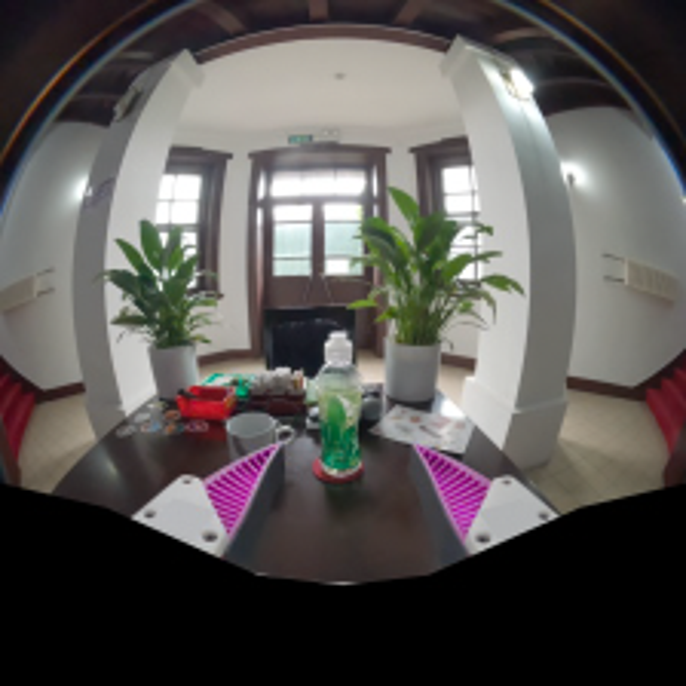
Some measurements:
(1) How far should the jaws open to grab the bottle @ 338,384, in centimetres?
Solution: Roughly 5.9 cm.
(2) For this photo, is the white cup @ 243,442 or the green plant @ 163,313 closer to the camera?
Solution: The white cup, it seems.
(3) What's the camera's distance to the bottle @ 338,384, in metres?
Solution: Estimated at 0.382 m.
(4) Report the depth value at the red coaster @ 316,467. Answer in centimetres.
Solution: That's 42.3 cm.
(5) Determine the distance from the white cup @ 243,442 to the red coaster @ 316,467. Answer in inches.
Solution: Just about 5.4 in.
